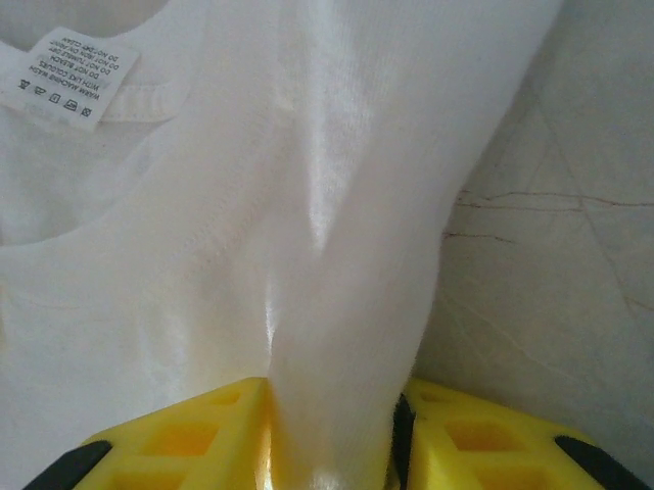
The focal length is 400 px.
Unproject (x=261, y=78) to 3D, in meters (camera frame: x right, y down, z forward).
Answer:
(-0.015, -0.042, 0.100)

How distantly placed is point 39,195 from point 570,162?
0.546 ft

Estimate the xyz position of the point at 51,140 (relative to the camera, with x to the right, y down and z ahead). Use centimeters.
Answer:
(-9.7, -3.8, 14.2)

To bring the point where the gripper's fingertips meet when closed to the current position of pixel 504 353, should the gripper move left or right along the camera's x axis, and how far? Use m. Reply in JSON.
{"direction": "right", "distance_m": 0.034}

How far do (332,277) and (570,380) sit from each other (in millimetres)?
47

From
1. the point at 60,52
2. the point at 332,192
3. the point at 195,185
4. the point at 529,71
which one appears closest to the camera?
the point at 529,71

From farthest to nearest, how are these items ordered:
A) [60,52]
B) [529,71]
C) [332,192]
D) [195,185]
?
[60,52] > [195,185] > [332,192] > [529,71]

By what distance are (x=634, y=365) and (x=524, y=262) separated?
2.3cm

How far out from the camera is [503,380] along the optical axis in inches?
3.07

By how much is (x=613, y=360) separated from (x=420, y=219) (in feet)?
0.131

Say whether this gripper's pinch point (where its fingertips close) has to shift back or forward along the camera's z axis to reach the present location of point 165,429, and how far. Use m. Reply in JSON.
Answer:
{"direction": "back", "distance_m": 0.023}

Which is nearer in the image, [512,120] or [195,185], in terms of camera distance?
[512,120]

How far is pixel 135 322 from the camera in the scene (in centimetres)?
13.1

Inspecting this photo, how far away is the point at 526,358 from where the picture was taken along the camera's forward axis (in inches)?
2.94

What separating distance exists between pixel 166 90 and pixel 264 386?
92 mm

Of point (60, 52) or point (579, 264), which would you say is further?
point (60, 52)

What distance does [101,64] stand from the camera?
5.19 inches

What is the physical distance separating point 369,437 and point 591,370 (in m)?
0.042

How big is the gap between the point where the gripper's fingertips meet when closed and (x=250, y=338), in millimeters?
29

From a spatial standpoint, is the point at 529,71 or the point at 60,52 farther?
the point at 60,52

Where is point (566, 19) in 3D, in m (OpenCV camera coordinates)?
(0.037, -0.035, 0.061)

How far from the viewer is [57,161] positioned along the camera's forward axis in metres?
0.142

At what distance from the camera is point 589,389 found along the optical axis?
70 millimetres

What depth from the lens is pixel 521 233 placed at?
71mm

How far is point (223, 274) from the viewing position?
11.4 centimetres

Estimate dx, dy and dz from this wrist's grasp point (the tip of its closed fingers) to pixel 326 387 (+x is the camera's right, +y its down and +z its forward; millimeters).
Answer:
(-1, -7, -14)

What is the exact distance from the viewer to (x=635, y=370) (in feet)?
0.214
